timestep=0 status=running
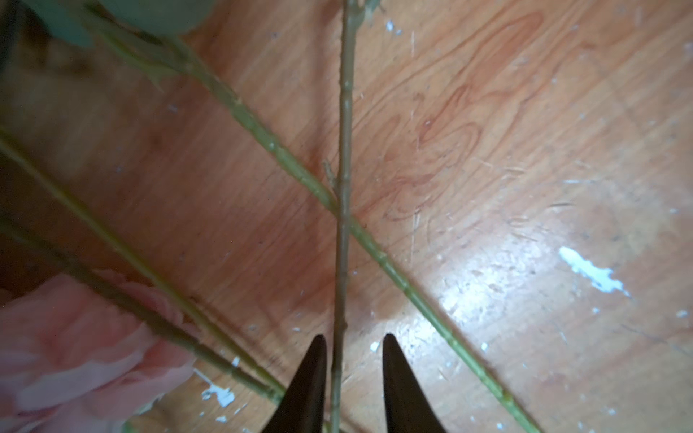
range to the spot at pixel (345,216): 0.099 m
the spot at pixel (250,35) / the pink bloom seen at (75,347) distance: 0.114 m
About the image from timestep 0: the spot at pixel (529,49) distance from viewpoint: 0.083 m
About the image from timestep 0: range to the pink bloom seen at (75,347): 0.077 m
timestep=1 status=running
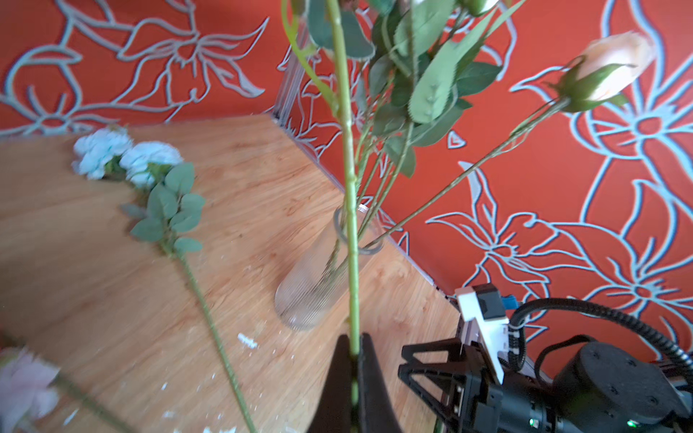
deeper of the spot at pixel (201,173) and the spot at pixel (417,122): the spot at pixel (201,173)
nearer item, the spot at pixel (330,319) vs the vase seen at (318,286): the vase seen at (318,286)
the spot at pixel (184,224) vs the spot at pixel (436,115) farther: the spot at pixel (184,224)
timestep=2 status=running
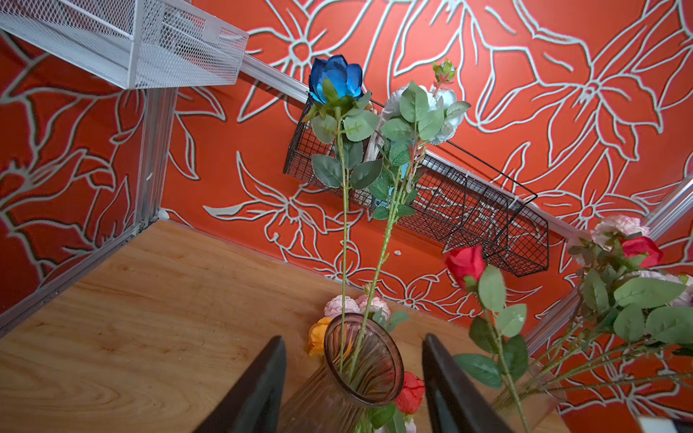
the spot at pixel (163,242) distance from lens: 0.531 m
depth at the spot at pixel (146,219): 0.586 m
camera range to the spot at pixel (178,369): 0.364 m
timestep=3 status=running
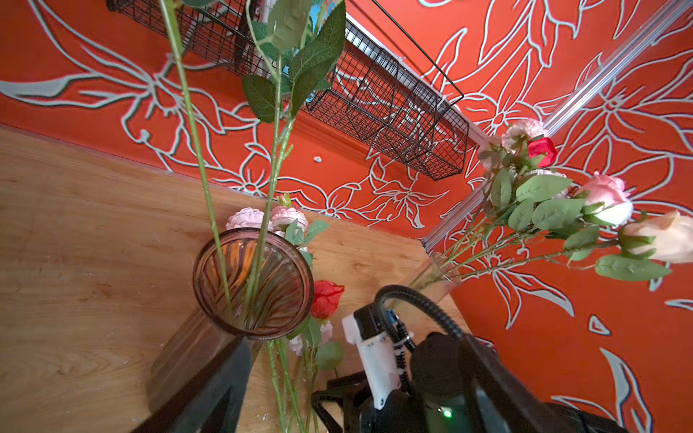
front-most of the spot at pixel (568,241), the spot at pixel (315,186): the spot at pixel (568,241)
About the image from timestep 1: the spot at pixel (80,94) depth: 0.381 m
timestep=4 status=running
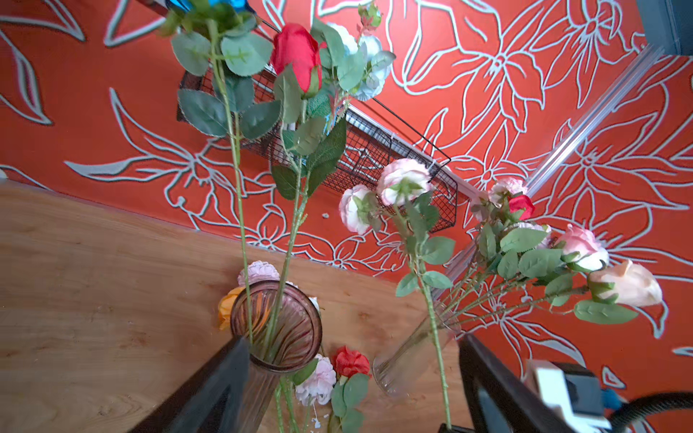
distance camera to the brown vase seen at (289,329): 0.284 m
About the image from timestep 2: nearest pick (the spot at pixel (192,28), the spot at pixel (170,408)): the spot at pixel (192,28)
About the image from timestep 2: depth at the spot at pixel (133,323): 0.386 m
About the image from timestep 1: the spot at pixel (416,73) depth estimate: 0.183 m
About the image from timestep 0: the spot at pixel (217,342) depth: 0.116 m
